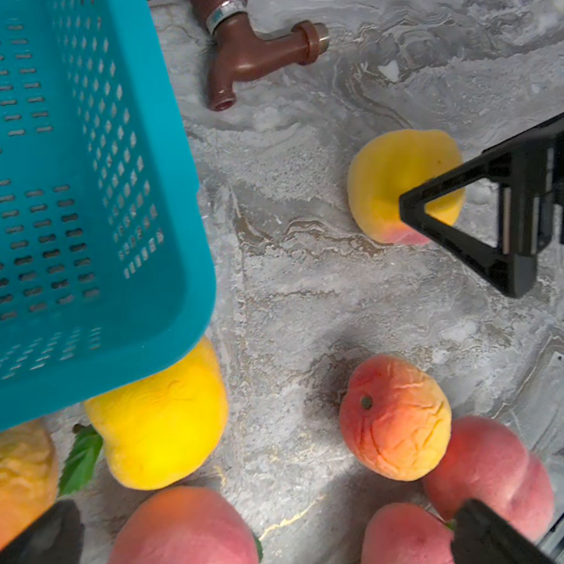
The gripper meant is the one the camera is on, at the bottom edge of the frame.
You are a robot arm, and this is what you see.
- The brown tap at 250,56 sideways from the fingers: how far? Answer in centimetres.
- The off-center distance of the brown tap at 250,56 from the gripper centerline is 1.4 cm to the left.
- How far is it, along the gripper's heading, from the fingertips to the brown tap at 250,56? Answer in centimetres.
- For the fingertips to be even with the brown tap at 250,56, the arm must advance 24.9 cm.
